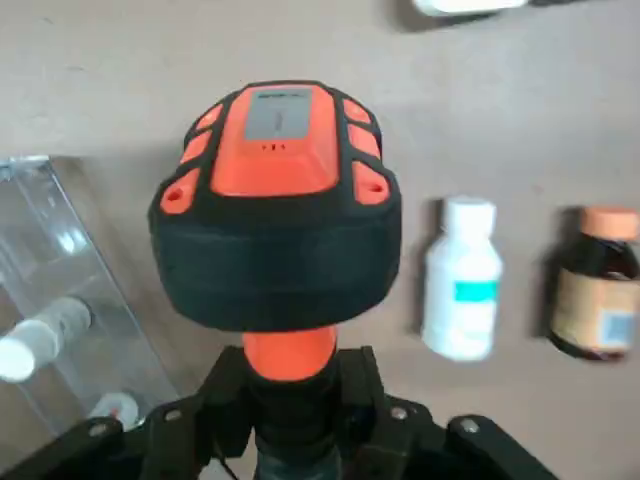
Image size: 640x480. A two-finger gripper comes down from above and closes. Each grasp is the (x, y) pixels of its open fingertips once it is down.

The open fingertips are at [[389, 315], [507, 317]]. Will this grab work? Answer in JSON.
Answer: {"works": true}

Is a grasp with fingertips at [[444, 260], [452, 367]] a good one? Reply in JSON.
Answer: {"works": false, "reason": "finger_hits_object"}

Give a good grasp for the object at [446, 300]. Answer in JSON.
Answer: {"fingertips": [[400, 295], [504, 244]]}

